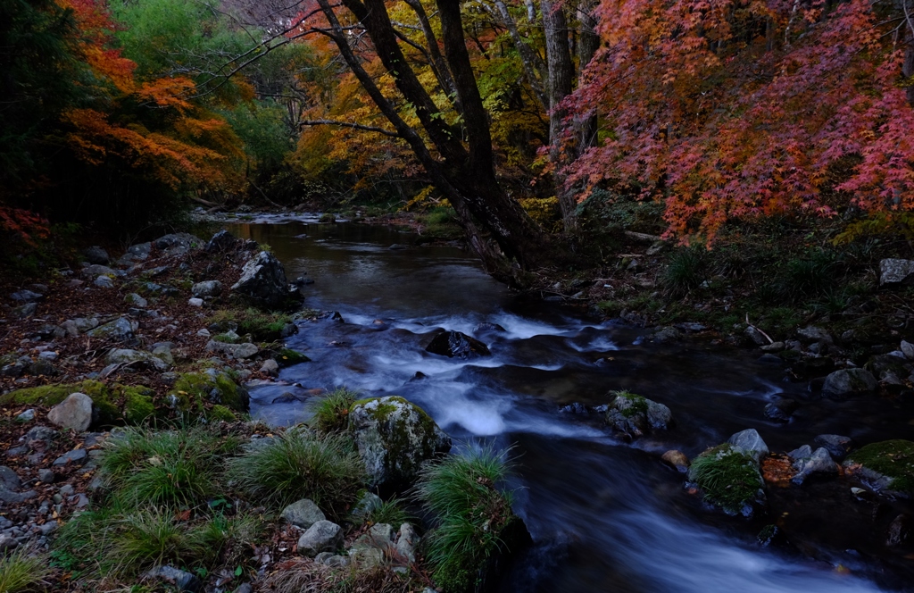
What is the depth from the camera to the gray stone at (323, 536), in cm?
350.0
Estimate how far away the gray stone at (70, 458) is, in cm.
403.1
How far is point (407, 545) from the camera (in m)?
3.619
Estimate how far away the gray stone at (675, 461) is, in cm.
524.6
